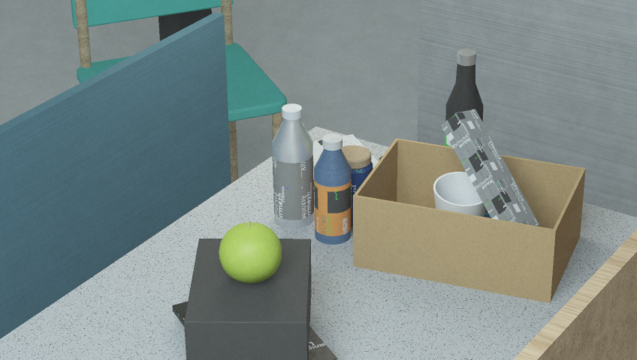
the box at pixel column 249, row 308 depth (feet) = 6.4
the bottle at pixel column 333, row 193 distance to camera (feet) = 7.5
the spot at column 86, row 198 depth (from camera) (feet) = 8.3
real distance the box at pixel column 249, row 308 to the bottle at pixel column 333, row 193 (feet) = 1.2
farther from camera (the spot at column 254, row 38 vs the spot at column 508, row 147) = spot at column 254, row 38
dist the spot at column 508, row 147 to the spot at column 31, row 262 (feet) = 5.1
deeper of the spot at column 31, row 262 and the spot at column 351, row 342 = spot at column 31, row 262
